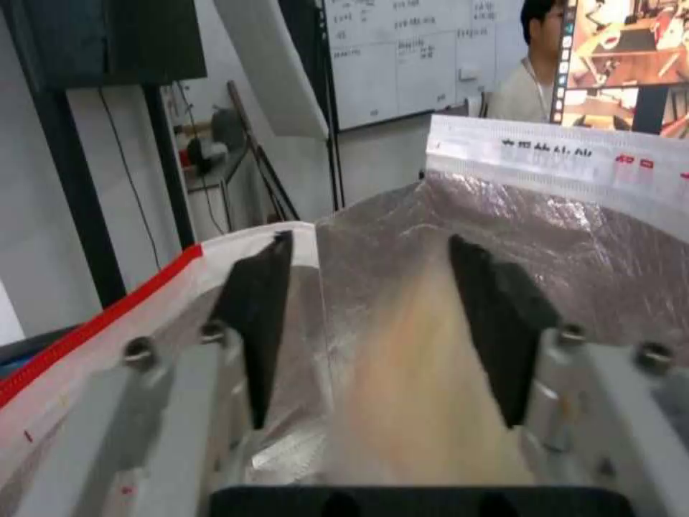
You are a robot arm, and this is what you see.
the point at 451,39 depth from viewpoint: 8.5ft.
far object the point at 509,98 vs the point at 392,30: The point at 392,30.
the point at 29,425 or the point at 416,136 in front: The point at 29,425.
depth at the point at 211,232: 5.6ft.
